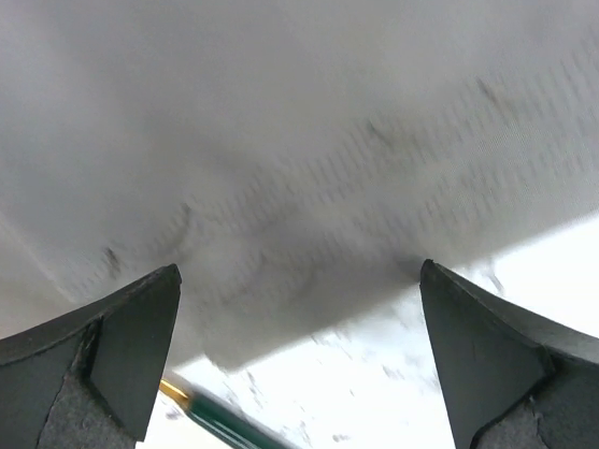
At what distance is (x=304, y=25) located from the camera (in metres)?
0.12

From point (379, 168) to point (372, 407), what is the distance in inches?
4.58

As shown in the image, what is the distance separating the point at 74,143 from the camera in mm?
158

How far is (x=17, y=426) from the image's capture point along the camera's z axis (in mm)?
67

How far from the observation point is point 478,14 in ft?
0.38

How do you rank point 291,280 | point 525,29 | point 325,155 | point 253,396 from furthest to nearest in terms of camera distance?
point 253,396, point 291,280, point 325,155, point 525,29

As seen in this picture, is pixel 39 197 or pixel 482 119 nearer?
pixel 482 119

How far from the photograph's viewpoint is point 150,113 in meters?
0.15

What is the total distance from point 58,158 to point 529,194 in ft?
0.56

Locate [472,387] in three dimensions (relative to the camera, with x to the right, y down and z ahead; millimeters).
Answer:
(43, 40, 103)

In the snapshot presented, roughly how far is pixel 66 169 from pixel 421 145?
0.436 ft

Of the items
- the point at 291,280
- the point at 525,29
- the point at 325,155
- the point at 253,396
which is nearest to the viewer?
the point at 525,29

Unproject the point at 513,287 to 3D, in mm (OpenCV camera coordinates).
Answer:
(81, 24, 158)

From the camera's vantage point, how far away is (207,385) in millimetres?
202

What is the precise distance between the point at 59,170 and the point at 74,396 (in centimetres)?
10.9

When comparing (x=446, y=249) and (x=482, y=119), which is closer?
(x=482, y=119)

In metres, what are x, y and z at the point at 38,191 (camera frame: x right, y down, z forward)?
(-0.105, -0.013, 0.169)

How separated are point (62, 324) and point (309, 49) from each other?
0.10 m

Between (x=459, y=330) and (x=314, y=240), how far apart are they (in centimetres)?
6.6

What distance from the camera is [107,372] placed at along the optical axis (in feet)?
0.32

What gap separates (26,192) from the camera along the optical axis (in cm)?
17.0

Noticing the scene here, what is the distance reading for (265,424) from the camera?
0.21 meters

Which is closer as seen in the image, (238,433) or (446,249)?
(446,249)
